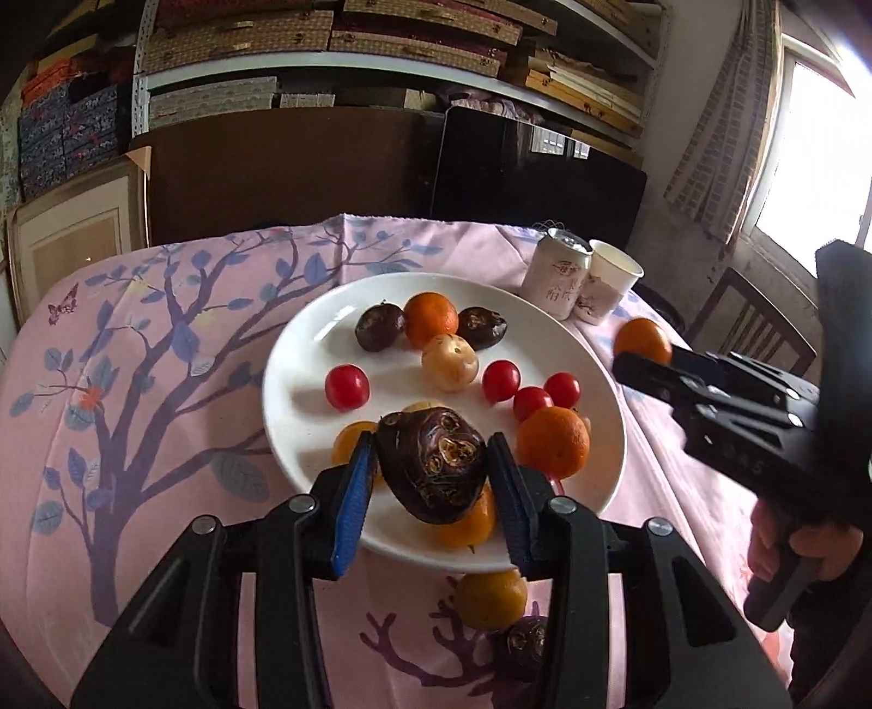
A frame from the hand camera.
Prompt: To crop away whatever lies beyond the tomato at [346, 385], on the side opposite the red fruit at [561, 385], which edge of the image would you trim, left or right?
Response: left

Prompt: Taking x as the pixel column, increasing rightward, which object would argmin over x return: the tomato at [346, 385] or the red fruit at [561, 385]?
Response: the tomato

